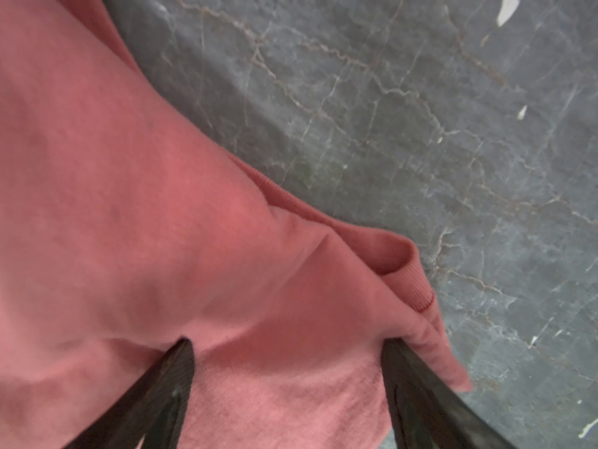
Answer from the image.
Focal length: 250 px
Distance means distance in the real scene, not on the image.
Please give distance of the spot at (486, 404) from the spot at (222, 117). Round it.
Approximately 18 centimetres
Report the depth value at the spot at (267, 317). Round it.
Approximately 9 centimetres
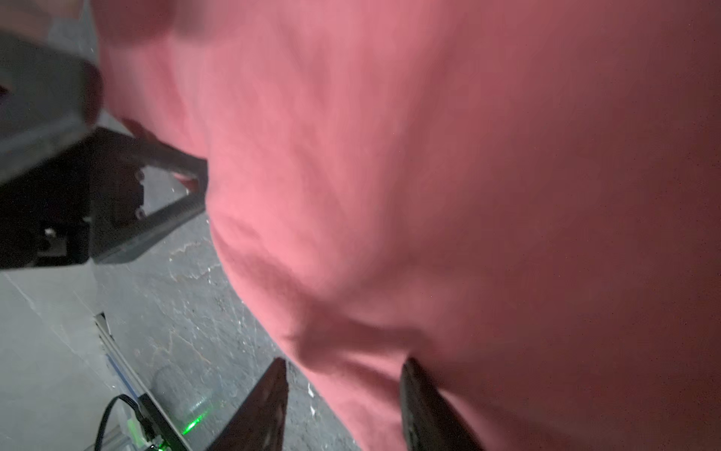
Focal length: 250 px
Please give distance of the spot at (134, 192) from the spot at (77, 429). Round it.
Approximately 72 centimetres
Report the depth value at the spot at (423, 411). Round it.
Approximately 7 centimetres
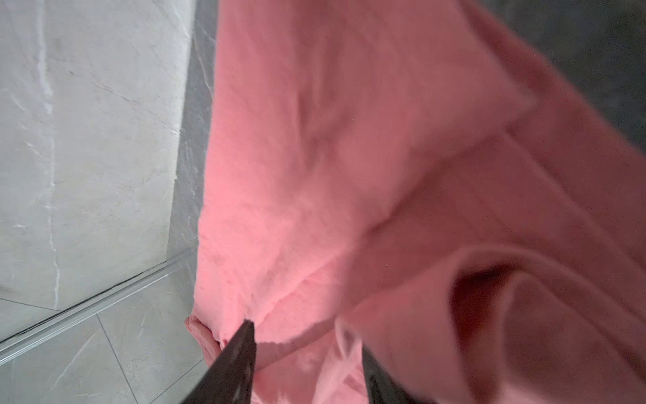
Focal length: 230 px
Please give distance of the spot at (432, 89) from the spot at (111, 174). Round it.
Approximately 32 centimetres
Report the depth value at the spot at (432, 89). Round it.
Approximately 6 centimetres
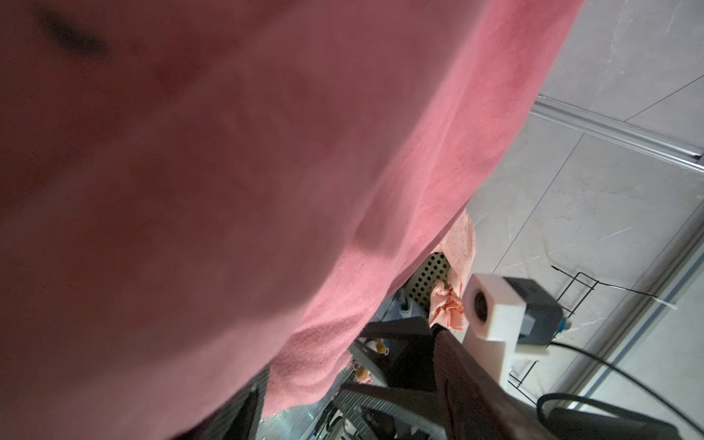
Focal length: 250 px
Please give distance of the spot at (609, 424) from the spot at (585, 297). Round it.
Approximately 63 centimetres
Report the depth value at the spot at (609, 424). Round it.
Approximately 16 centimetres
